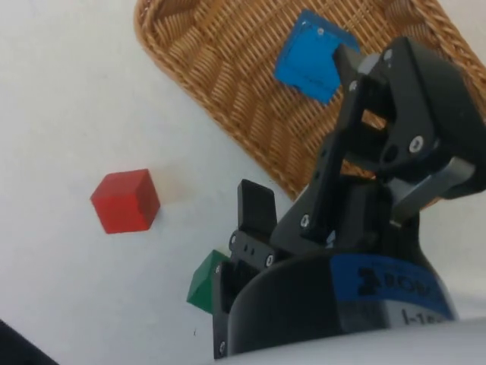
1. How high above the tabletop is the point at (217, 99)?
5.8 cm
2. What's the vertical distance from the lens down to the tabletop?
42.5 cm
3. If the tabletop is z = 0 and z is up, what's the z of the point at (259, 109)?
2.6 cm
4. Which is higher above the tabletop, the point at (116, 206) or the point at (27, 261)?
the point at (116, 206)
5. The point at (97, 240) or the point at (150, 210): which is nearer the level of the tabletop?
the point at (97, 240)
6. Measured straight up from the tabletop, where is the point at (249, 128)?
5.3 cm
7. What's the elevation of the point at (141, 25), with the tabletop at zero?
6.3 cm
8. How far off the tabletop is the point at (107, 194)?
4.7 cm
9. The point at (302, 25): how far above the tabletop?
6.6 cm
